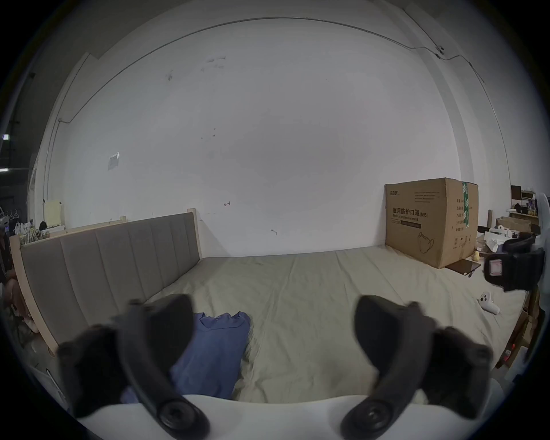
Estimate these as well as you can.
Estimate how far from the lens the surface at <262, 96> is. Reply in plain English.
The z-distance from the camera to the surface at <262, 96> is 41.4 in.
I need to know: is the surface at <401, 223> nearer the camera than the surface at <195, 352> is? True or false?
False.
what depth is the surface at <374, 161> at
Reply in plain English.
Relative to the camera, the surface at <374, 161> sits at a depth of 43.0 in.
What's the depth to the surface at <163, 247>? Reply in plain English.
The image puts the surface at <163, 247> at a depth of 28.5 in.
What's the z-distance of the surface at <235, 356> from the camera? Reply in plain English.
In this image, the depth of the surface at <235, 356> is roughly 12.3 in.
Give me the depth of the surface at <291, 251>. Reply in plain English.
The camera depth at the surface at <291, 251> is 46.9 in.
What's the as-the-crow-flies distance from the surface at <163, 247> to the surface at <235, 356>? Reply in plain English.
A straight line from the surface at <163, 247> to the surface at <235, 356> would be 26.4 in long.
